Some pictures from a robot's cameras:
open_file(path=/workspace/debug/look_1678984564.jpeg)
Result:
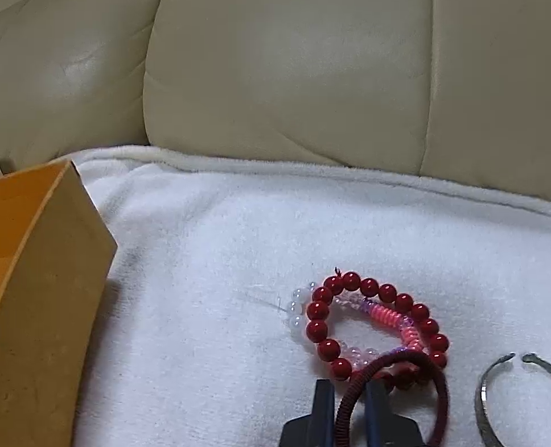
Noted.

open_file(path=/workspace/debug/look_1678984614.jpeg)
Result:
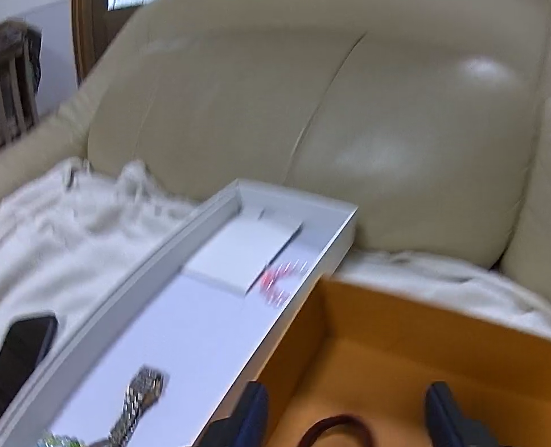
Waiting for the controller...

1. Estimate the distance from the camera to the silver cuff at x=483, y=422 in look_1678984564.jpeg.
About 4.2 inches.
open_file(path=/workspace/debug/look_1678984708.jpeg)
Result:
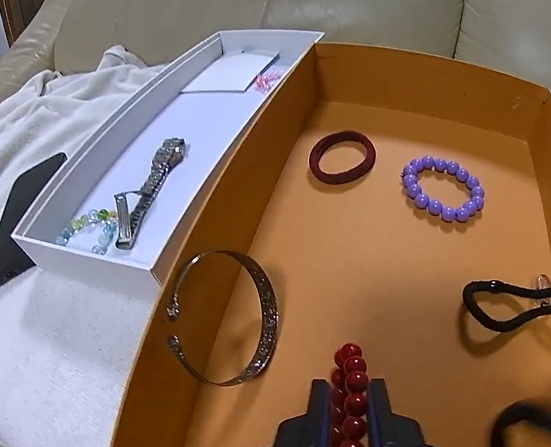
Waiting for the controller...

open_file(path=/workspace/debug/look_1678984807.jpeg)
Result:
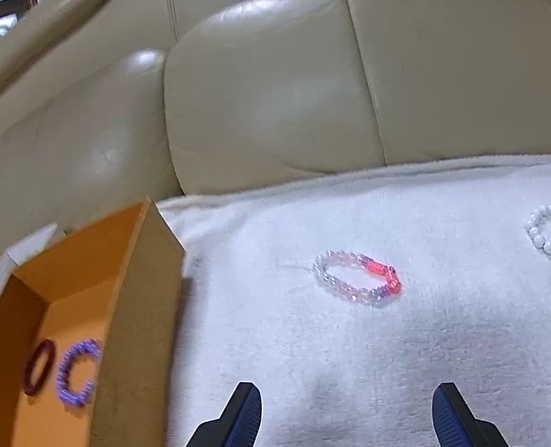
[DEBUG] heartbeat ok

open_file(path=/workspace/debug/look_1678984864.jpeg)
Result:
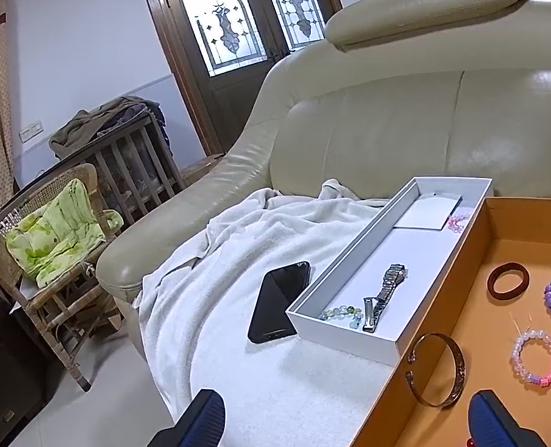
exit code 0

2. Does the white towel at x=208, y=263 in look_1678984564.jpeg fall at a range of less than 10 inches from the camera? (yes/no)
Yes.
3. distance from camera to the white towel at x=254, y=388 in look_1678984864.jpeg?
About 13.9 inches.
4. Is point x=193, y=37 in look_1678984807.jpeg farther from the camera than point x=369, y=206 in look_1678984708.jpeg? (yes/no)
Yes.
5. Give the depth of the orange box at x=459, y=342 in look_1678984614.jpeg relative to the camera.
About 6.9 inches.
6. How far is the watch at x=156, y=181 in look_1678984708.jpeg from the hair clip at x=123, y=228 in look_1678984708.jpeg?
About 1.8 inches.
